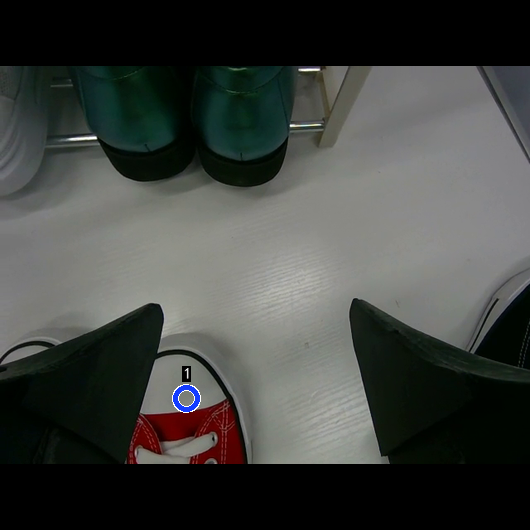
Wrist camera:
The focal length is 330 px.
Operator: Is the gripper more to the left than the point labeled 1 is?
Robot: nope
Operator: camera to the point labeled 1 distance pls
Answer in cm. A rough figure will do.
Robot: around 22 cm
